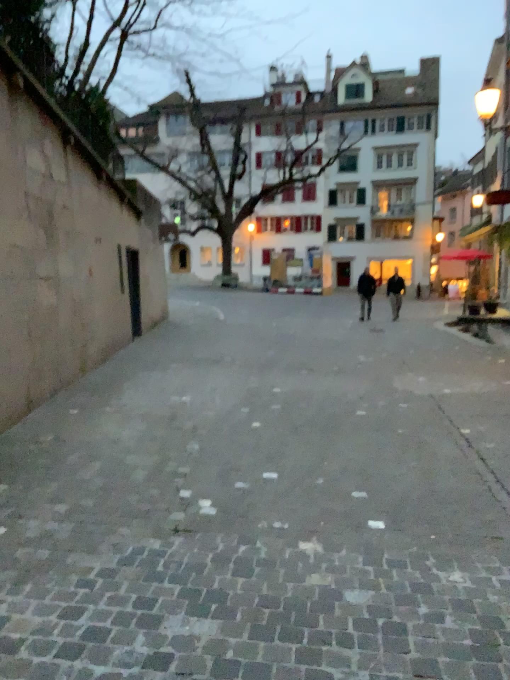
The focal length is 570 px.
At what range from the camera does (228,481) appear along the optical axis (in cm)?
366

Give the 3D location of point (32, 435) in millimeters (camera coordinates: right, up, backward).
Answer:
(-1741, -808, -4453)

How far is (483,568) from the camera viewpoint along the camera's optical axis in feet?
8.73

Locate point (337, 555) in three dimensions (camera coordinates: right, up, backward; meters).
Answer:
(0.40, -1.07, -2.74)

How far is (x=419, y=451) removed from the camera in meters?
4.35

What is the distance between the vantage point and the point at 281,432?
473cm

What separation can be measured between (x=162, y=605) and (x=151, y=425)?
2.58 meters

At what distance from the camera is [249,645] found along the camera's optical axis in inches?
82.4

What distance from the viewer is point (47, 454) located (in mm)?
4039

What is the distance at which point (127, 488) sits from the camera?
3457 millimetres

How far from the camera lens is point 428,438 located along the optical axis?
4668 mm

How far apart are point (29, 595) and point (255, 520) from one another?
1.20 m

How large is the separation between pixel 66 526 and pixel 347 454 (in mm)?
2124

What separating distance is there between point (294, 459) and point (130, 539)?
1.58 meters

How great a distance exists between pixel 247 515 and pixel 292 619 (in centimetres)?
95

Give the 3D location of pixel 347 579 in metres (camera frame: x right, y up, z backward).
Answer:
(0.42, -1.10, -2.53)

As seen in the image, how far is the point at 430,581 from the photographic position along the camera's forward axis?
2529 millimetres
